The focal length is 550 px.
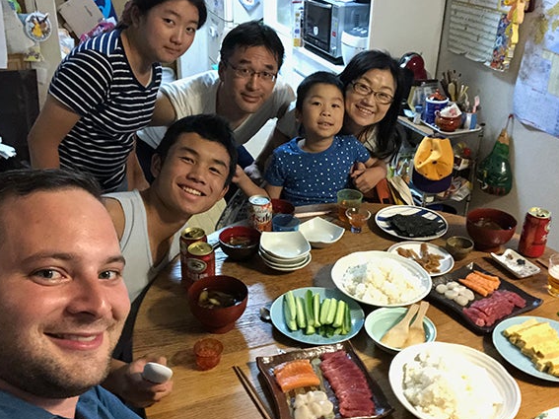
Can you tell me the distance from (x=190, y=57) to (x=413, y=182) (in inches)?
140

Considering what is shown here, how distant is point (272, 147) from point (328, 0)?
162 centimetres

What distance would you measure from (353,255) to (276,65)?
0.95m

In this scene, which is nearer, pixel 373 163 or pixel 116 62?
pixel 116 62

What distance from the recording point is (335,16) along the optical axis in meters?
3.55

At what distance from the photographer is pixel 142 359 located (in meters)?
1.25

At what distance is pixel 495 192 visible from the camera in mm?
3194

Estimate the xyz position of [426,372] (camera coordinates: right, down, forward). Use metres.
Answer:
(0.32, 0.35, 1.17)

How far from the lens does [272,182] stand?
222 centimetres

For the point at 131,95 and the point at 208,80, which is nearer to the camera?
the point at 131,95

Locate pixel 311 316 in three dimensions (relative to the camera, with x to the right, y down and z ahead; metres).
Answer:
(0.08, 0.27, 1.39)

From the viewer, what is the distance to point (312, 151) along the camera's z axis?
2210mm

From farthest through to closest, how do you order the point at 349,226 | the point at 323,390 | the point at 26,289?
1. the point at 349,226
2. the point at 323,390
3. the point at 26,289

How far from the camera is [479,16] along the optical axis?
3.14m

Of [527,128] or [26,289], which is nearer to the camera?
[26,289]

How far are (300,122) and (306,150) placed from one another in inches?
5.6

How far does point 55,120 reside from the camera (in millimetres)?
1905

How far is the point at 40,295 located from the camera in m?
0.81

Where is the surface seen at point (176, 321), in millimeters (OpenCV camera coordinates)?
(-261, 286, 1400)

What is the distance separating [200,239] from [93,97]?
2.38 ft

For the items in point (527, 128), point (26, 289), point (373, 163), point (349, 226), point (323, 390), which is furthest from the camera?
point (527, 128)

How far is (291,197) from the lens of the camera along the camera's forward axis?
88.0 inches

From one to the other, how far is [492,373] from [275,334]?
514mm
